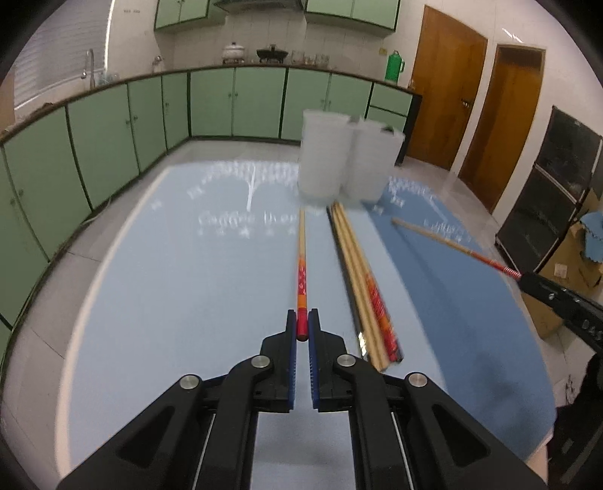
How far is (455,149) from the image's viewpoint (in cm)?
220.6

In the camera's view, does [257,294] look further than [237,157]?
No

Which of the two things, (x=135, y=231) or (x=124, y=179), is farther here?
(x=124, y=179)

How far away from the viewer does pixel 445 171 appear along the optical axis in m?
2.356

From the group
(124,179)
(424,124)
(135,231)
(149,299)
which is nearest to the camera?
(149,299)

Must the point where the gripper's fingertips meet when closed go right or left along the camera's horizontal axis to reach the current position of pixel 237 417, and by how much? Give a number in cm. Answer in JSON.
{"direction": "left", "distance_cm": 1.7}

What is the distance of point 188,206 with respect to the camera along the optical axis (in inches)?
11.71

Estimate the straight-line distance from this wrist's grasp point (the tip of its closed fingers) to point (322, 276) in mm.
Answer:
112

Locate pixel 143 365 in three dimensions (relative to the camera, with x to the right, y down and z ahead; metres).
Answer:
(-0.131, 0.091, 0.143)

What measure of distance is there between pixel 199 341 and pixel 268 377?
0.125m

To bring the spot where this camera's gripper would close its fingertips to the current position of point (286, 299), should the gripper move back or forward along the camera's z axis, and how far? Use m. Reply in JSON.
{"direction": "forward", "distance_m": 0.083}

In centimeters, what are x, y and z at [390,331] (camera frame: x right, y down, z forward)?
(8.0, 6.8, 19.0)

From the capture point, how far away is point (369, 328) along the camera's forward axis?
0.195 meters

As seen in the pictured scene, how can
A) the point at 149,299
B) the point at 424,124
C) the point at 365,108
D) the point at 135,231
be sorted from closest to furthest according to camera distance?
the point at 149,299, the point at 135,231, the point at 365,108, the point at 424,124

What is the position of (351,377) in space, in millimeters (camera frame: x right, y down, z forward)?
(17, 42, 71)

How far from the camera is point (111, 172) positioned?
1.012 meters

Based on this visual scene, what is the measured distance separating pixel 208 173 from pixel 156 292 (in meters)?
0.257

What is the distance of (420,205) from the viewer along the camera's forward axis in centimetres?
38.8

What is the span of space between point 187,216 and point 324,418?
28.3 cm

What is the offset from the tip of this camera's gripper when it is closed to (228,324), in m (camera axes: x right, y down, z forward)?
(-0.063, 0.024, 0.056)

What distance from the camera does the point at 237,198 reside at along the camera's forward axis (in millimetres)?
322

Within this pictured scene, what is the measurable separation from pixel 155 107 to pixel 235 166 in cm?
161.1

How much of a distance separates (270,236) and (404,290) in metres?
0.168

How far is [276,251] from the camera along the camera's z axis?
0.840ft

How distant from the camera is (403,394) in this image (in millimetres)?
63

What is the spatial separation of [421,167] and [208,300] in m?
2.633
